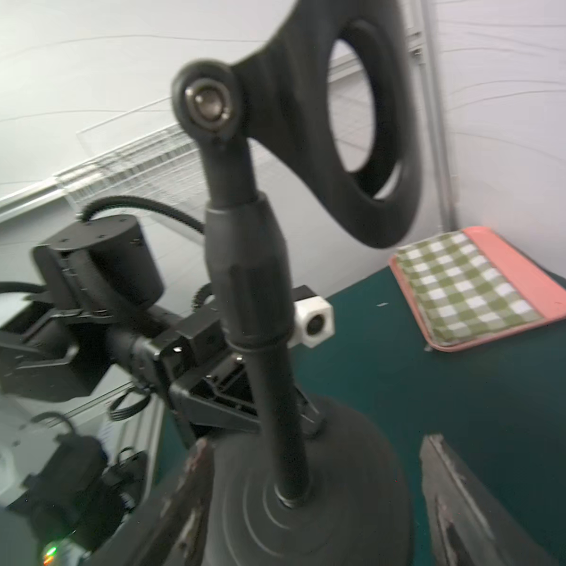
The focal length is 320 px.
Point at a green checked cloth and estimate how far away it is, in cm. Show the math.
Position in the image: (470, 303)
Endpoints: (419, 306), (497, 270)
Size in the image = sqrt((497 - 419)^2 + (306 - 270)^2) = 86 px
Actual size: about 15.2 cm
Depth = focal length * actual size / size in the image = 320 * 15.2 / 86 = 56.6 cm
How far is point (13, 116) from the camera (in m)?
0.49
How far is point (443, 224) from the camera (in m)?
0.77
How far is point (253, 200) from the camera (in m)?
0.09
